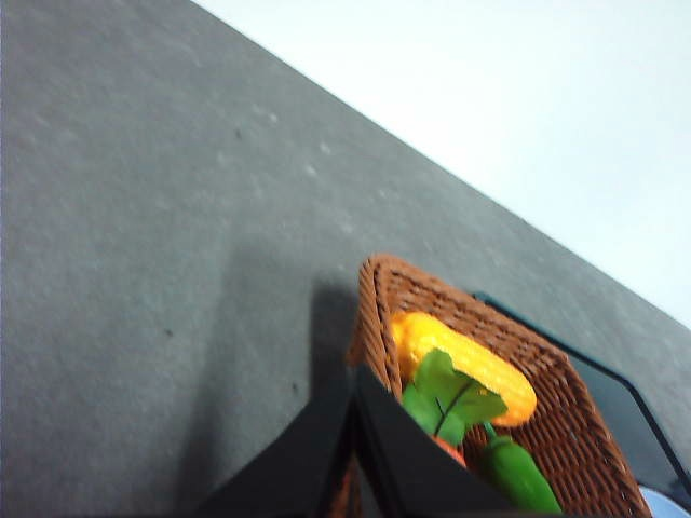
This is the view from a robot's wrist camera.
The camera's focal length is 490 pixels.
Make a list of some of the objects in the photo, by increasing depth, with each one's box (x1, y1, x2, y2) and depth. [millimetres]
- green leaf: [403, 349, 507, 447]; 250 mm
- yellow toy corn: [392, 312, 537, 426]; 280 mm
- brown wicker basket: [348, 255, 651, 517]; 334 mm
- dark green tray: [473, 292, 691, 509]; 492 mm

